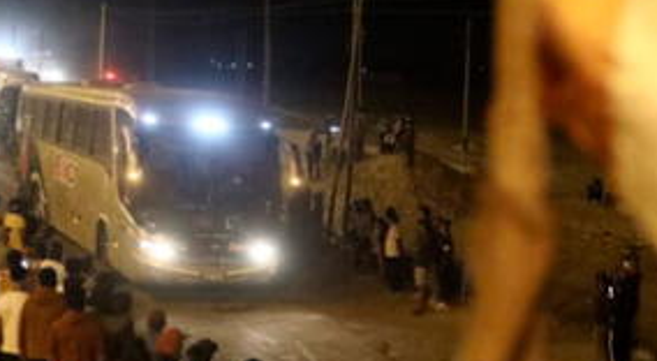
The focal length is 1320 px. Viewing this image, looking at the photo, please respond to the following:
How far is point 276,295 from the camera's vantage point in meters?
21.8

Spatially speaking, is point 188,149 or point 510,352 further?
point 188,149

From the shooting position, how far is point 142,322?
18678 mm

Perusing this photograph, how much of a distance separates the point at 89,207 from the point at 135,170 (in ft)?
7.88

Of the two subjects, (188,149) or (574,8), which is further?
(188,149)

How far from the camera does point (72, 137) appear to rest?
2468 cm

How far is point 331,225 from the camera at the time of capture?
2710 cm

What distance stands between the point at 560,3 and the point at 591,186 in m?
29.4

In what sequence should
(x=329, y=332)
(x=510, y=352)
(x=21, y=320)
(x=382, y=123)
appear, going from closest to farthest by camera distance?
(x=510, y=352)
(x=21, y=320)
(x=329, y=332)
(x=382, y=123)

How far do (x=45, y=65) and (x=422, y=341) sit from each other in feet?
197

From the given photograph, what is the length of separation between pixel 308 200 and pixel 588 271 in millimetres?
5504

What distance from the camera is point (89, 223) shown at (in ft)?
76.3

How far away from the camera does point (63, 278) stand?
1393 cm

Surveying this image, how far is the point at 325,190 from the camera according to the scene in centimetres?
3038

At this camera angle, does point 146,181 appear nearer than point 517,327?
No

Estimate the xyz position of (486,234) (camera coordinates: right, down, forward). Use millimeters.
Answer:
(247, 85, 2047)

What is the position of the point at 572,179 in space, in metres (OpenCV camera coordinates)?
(6.31, -0.04, 33.86)

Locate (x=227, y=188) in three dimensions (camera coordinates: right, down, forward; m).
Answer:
(-1.62, 0.14, 21.47)

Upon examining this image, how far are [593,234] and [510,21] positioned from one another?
996 inches

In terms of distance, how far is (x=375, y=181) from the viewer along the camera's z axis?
33127 millimetres

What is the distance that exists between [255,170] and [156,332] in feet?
32.2

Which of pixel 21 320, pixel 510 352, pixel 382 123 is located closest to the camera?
pixel 510 352

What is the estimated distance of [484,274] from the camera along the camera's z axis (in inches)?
79.8
